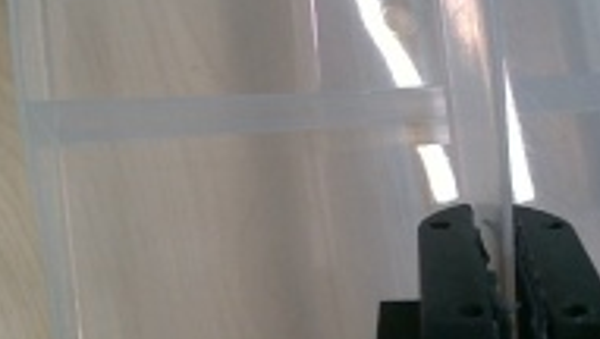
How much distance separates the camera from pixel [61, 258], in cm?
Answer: 27 cm
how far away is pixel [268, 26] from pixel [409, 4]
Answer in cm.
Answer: 6 cm
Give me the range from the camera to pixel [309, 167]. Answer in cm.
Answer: 29 cm
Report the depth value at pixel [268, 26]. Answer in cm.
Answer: 30 cm
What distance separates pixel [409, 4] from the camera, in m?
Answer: 0.31 m
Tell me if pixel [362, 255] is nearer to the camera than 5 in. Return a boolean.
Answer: False
